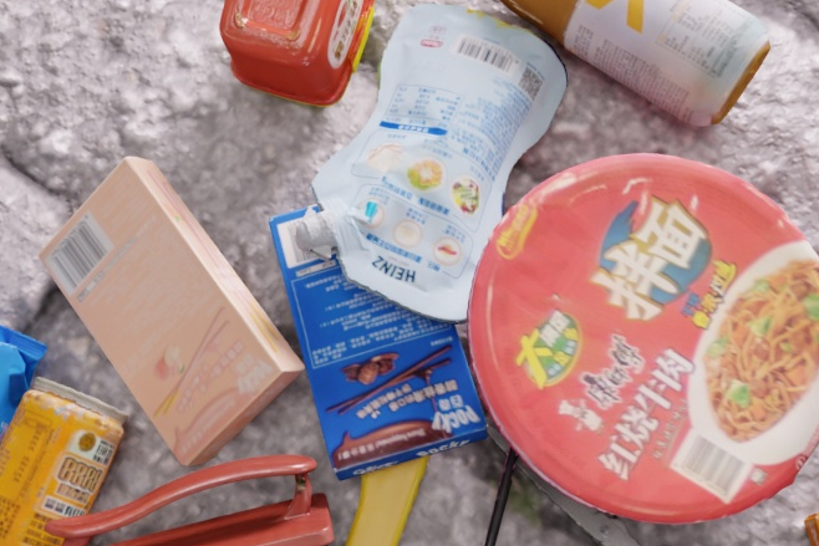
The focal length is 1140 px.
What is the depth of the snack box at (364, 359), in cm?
63.1
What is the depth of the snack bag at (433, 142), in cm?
63.6
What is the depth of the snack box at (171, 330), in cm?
63.5
